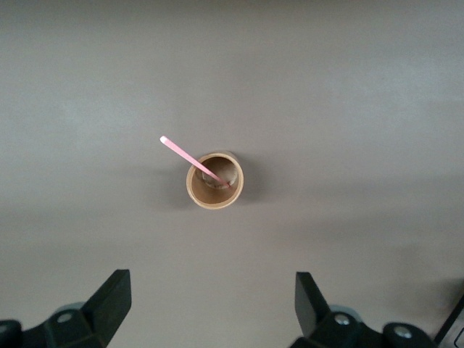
Question: Ignoring left-right and up-down, how far ahead of the fingers along the tool axis is the tan cup?
Answer: 30.1 centimetres.

Question: Sideways adjustment for the tan cup?
Answer: Left: 2.2 centimetres.

